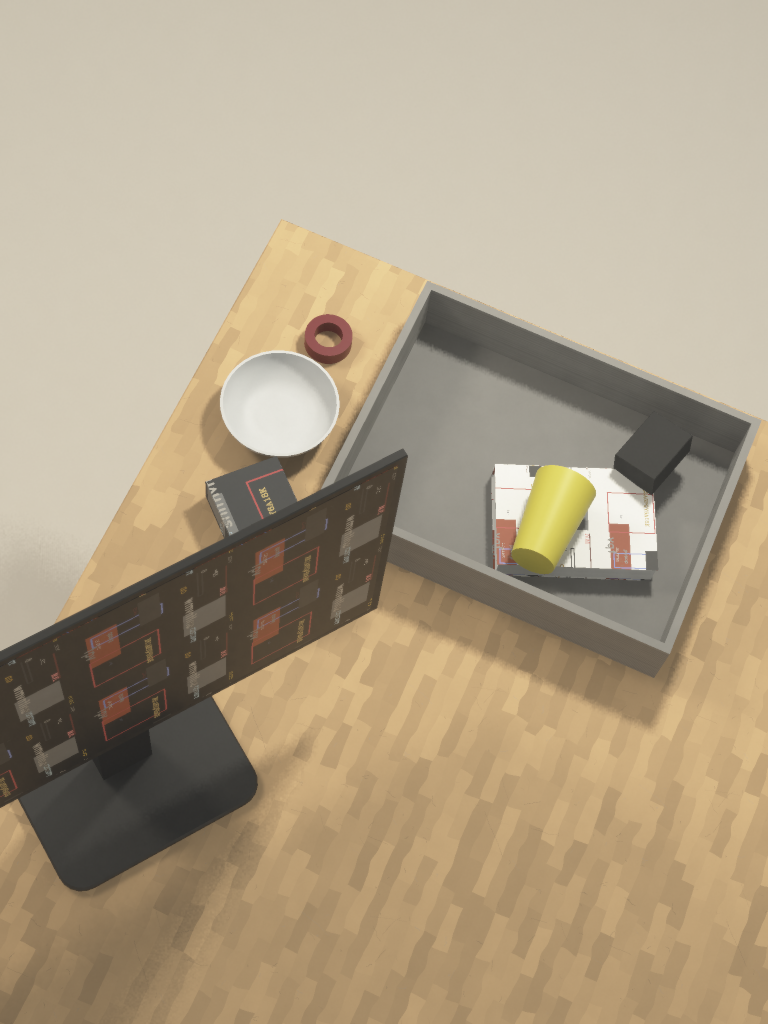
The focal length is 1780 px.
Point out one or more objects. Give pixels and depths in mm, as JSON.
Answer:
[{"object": "cup", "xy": [551, 517], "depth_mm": 1853}, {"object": "book", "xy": [598, 538], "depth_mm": 1918}]

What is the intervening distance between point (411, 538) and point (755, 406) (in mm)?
1289

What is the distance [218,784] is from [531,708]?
0.337 m

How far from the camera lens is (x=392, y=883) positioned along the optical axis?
1780 millimetres

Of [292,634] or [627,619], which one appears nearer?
[292,634]

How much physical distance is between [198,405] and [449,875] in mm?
590

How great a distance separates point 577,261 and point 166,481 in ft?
4.355

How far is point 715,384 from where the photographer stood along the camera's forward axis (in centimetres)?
299.2

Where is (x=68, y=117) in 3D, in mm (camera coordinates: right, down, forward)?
(-552, -691, 3114)

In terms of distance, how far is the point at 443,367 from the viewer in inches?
79.75

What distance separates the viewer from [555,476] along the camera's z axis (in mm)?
1873

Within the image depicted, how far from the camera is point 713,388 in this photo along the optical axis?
298.9 cm

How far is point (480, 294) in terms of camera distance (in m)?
3.030

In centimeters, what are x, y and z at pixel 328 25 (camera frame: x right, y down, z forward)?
(-10.1, -88.7, 324.2)

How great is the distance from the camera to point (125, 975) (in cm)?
172.3

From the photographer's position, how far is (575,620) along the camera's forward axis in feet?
6.071

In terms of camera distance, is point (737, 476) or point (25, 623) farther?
point (25, 623)

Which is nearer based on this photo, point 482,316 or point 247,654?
point 247,654
